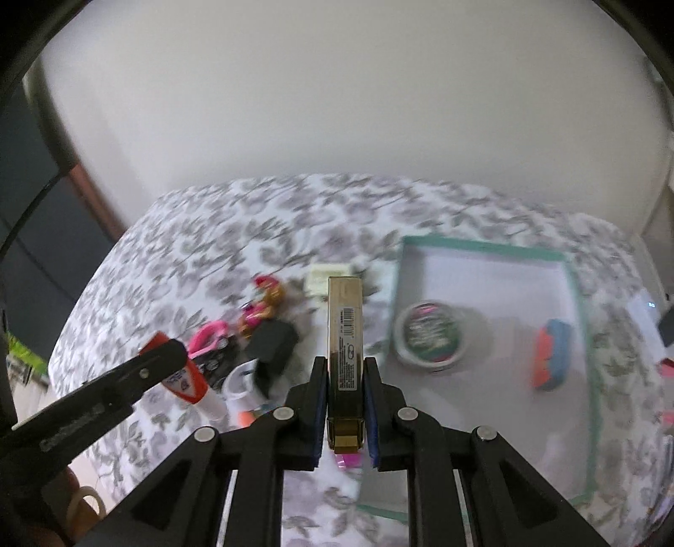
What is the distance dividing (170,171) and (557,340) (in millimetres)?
998

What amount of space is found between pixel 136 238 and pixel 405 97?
0.724 metres

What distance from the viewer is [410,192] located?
0.402m

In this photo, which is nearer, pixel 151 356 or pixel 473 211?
pixel 151 356

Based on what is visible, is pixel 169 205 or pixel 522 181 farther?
pixel 169 205

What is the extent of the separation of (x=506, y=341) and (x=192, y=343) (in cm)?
36.9

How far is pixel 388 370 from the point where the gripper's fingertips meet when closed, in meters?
0.127

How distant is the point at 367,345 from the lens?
26.4 centimetres

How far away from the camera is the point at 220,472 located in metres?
0.060

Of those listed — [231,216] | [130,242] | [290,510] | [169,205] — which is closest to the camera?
[290,510]

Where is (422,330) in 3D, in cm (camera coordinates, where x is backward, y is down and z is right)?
(-23.3, 3.1, 7.6)

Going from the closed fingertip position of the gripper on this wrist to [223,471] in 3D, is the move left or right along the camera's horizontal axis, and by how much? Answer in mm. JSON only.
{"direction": "left", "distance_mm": 38}

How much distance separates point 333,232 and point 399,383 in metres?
0.235

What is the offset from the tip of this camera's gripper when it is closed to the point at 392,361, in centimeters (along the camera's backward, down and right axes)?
(-11.8, 2.8, 4.9)

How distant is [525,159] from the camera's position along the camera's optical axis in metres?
0.323

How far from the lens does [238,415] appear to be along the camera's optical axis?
9.45 inches

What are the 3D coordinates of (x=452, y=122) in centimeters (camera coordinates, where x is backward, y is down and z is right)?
(-33.5, -29.4, 18.6)

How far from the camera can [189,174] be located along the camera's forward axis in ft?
2.044

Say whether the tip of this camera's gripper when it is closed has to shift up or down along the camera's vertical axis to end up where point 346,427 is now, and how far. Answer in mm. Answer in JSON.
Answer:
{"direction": "down", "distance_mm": 22}

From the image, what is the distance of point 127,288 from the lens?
0.413 m

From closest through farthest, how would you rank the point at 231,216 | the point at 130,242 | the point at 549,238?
1. the point at 549,238
2. the point at 231,216
3. the point at 130,242

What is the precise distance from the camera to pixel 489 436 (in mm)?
62

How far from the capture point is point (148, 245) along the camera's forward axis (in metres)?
0.491

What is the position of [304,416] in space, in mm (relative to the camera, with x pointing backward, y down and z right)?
(-80, 40, -12)

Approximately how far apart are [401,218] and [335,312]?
0.967 ft

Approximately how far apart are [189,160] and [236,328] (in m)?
0.598

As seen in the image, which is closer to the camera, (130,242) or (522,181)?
(522,181)
